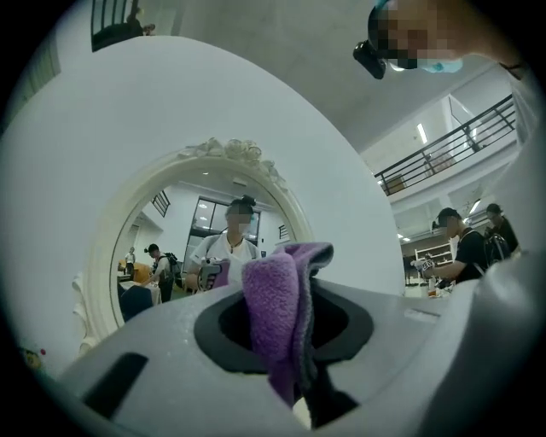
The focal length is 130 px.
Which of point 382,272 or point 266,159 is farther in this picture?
point 382,272

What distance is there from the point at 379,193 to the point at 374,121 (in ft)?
12.44

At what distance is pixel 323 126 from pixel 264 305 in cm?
117.1

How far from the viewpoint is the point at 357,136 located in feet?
11.37

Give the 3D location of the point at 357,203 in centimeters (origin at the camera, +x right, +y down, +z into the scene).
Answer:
(46.0, -7.7, 66.7)

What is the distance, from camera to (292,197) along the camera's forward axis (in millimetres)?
370

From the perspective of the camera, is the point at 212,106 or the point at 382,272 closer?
the point at 212,106

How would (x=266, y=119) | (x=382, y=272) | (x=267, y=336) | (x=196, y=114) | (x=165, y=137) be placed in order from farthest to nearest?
(x=382, y=272) → (x=266, y=119) → (x=196, y=114) → (x=165, y=137) → (x=267, y=336)

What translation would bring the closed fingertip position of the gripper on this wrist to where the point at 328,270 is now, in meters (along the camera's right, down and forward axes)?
(0.159, 0.116, 0.268)

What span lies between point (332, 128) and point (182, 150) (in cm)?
124.6

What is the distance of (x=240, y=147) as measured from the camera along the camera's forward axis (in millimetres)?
312

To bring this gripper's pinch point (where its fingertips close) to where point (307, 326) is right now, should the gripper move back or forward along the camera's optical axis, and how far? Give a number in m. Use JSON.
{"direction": "back", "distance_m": 0.047}

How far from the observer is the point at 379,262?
63.7 cm

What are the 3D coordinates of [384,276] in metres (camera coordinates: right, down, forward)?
(0.692, 0.380, 0.644)

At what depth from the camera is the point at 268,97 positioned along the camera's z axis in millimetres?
578

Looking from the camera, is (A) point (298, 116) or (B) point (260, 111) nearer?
(B) point (260, 111)

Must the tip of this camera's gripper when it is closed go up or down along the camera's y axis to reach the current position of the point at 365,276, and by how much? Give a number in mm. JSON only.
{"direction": "down", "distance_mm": 227}

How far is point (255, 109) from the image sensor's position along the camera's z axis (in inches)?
18.39

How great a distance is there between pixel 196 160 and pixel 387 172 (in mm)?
4439

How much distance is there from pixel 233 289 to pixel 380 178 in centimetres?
441.4

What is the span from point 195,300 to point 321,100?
195.55 inches

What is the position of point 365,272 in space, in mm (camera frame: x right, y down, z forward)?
(419, 262, 510)

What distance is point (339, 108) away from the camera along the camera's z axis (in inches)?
124.28

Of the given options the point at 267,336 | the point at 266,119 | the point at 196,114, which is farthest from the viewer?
the point at 266,119

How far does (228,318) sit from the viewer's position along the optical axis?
61mm

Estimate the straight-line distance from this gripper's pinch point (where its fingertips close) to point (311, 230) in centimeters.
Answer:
27.8

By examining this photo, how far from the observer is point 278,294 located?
6.7 cm
